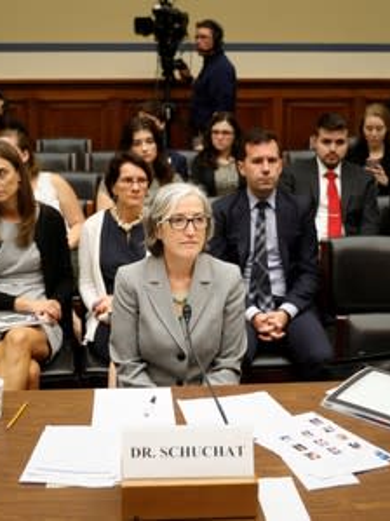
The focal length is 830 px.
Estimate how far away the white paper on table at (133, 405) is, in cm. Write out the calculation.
Opposite edges: (92, 407), (174, 407)
Physical size across the line of sight ~ 23.2 cm
Size in the image = 174 - 92 = 82 px
Distance = focal length * physical size / size in the image = 830 * 23.2 / 82 = 234.8 cm
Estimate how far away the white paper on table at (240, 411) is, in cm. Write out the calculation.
Opposite edges: (185, 422), (287, 410)
Physical size across the line of sight ~ 28.7 cm
Size in the image = sqrt((287 - 185)**2 + (422 - 410)**2) = 103 px
Distance = focal length * physical size / size in the image = 830 * 28.7 / 103 = 231.3 cm
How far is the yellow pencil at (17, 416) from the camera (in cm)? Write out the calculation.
Opposite edges: (27, 401), (6, 429)
Physical size across the line of sight ~ 9.6 cm
Size in the image = sqrt((27 - 6)**2 + (429 - 401)**2) = 35 px
Distance = focal length * physical size / size in the image = 830 * 9.6 / 35 = 227.7 cm
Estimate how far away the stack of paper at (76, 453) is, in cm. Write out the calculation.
Opposite edges: (21, 473), (120, 475)
Physical size across the line of sight ~ 24.6 cm
Size in the image = sqrt((120 - 21)**2 + (475 - 473)**2) = 99 px
Distance = focal length * physical size / size in the image = 830 * 24.6 / 99 = 206.2 cm
